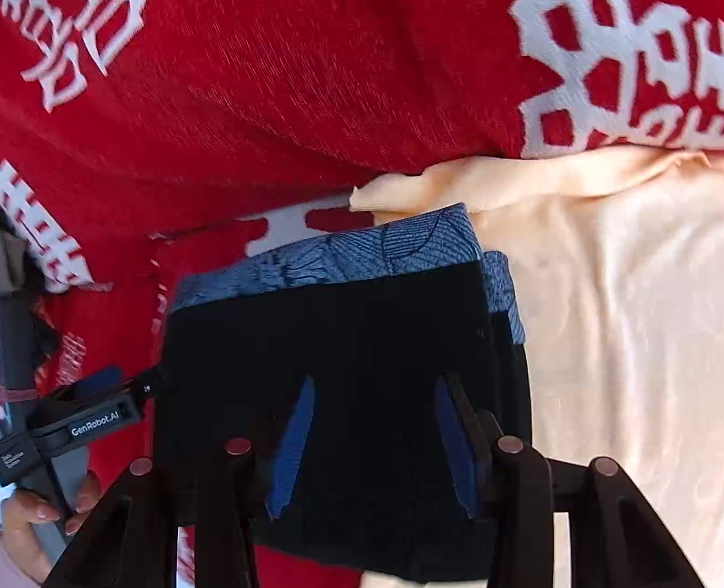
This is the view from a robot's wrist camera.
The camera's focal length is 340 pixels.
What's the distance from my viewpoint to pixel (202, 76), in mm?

169 mm from the camera.

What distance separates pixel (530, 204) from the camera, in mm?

Maybe 222 mm.

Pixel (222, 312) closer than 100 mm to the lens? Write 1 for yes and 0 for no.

0

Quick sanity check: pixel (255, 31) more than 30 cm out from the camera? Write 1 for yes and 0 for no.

0

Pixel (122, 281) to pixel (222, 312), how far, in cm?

Approximately 38.5 cm.

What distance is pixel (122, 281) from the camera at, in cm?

I'd estimate 46.3 cm.

